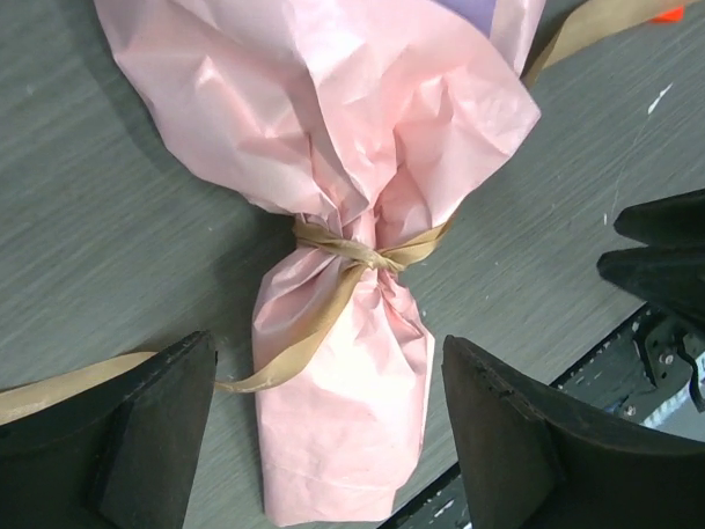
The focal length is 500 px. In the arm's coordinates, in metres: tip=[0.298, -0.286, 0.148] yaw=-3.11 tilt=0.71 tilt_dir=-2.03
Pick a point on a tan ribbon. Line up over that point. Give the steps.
Tan ribbon: at (391, 259)
Where the gripper would land: (236, 256)
Error right in the picture ≈ 0.060 m
Error up in the picture ≈ 0.005 m
Picture right, in the arm's axes = (cos(yaw), sin(yaw)) = (cos(-3.11), sin(-3.11)) = (-1.000, -0.032)
Picture up, in the arm's axes = (-sin(yaw), cos(yaw)) = (0.032, -1.000)
Move = error right · picture right + error up · picture up = 0.060 · (-1.000, -0.032) + 0.005 · (0.032, -1.000) = (-0.060, -0.007) m
Target = tip + move = (0.298, -0.286) + (-0.060, -0.007) = (0.238, -0.293) m
Length of the move = √((-0.060)² + (-0.007)²) = 0.060 m
Lined up before moving (within 0.02 m)? 0.060 ≥ 0.02, so no
